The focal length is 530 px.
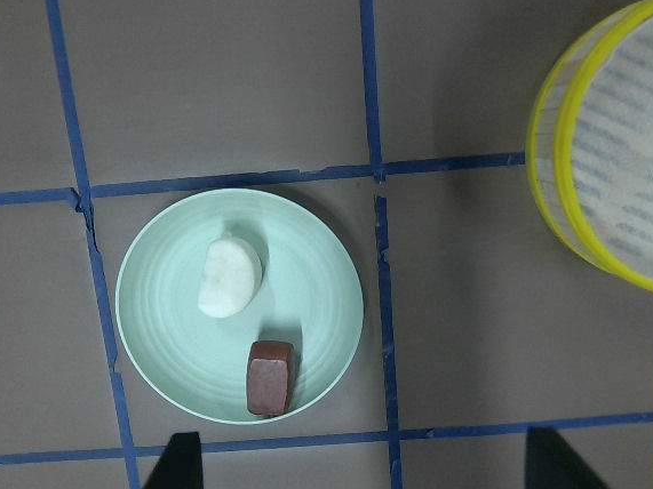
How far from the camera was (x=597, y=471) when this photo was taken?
48.1cm

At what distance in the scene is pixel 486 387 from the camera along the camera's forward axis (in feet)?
1.53

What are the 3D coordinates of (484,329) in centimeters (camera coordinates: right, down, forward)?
(13.5, 7.3, 45.6)

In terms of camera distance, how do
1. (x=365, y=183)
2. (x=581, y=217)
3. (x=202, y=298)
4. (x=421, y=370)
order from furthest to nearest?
1. (x=421, y=370)
2. (x=365, y=183)
3. (x=202, y=298)
4. (x=581, y=217)

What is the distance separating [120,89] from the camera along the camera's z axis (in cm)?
41.9

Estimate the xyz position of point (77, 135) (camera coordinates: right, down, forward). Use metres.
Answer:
(-0.201, -0.088, 0.426)

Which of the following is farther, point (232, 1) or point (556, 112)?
point (232, 1)

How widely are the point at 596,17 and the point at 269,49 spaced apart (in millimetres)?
250

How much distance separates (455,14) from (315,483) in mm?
418

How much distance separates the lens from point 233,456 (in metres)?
0.48

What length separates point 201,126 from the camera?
0.42 metres

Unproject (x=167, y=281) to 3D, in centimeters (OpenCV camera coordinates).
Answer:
(-13.3, 3.1, 44.2)

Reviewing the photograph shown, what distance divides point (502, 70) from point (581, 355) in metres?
0.25

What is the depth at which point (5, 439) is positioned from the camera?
1.565ft

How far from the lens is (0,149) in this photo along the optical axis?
428mm

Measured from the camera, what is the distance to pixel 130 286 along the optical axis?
427 millimetres

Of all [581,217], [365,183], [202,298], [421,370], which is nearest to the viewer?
[581,217]

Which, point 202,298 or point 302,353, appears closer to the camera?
point 202,298

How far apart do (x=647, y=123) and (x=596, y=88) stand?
0.164ft

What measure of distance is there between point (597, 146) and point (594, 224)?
2.30 inches

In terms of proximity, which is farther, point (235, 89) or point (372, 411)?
point (372, 411)

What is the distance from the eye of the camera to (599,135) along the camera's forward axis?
0.40 metres

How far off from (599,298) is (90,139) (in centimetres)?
44.1
